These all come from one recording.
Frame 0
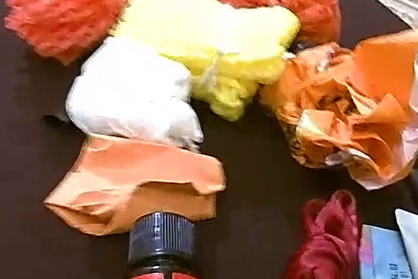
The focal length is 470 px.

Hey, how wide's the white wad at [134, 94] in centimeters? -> Probably around 4.3 centimeters.
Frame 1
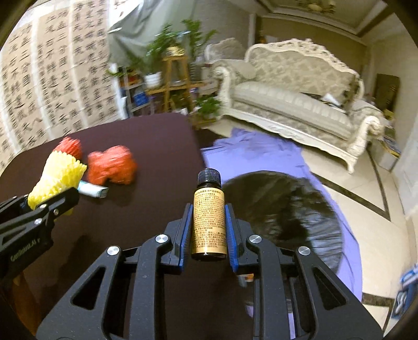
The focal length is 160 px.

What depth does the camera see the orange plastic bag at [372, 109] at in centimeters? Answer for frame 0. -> About 14.1 centimeters from the camera.
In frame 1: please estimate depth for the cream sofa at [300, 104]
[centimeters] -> That's 117.1 centimeters.
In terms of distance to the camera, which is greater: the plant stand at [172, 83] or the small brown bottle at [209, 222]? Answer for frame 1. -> It's the plant stand.
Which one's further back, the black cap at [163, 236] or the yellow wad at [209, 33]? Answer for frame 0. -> The yellow wad, I'd say.
